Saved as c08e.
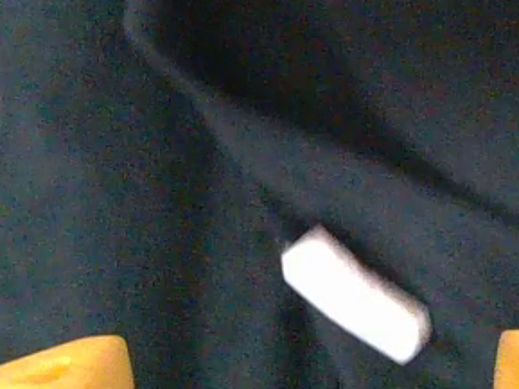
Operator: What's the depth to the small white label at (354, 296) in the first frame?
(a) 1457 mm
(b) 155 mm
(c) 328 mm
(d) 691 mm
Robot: b
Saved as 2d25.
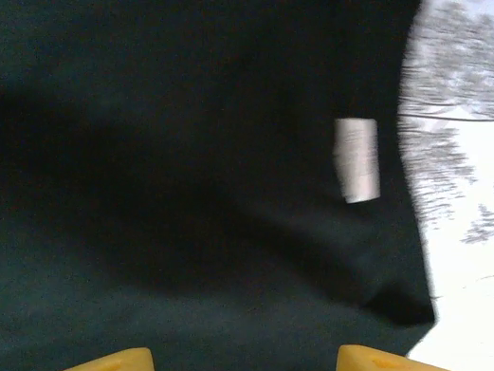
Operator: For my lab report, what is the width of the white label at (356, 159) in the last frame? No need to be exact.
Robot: 20 mm.
